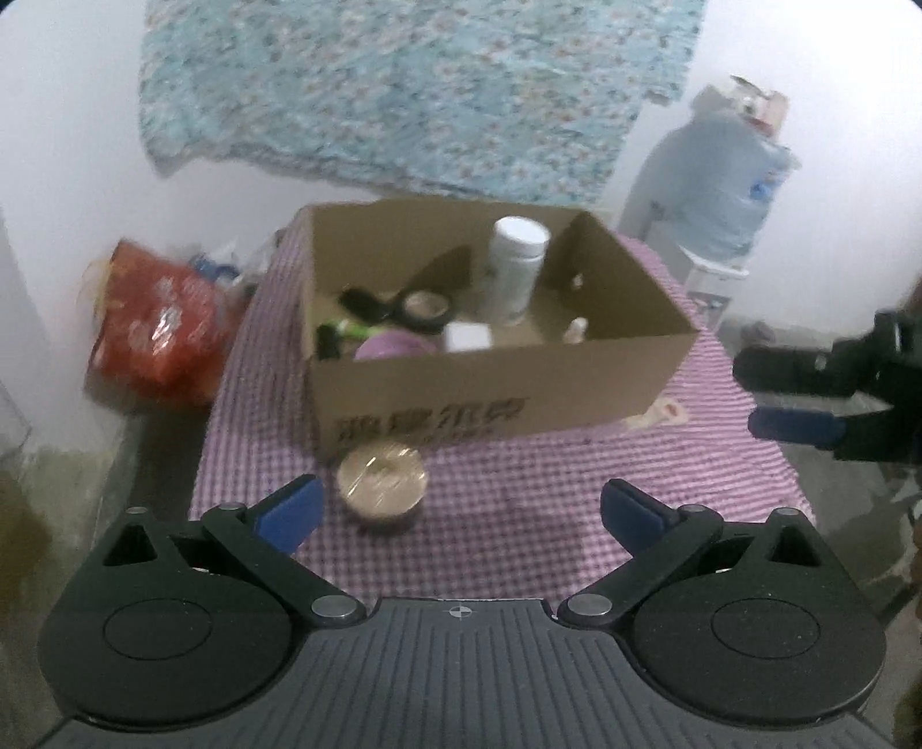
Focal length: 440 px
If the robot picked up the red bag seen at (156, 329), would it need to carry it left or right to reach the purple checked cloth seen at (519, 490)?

right

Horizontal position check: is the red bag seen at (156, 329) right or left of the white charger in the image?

left

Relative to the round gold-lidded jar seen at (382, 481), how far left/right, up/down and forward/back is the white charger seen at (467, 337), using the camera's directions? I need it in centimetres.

right by 5.3 centimeters, up by 9.8 centimeters and forward by 11.8 centimeters

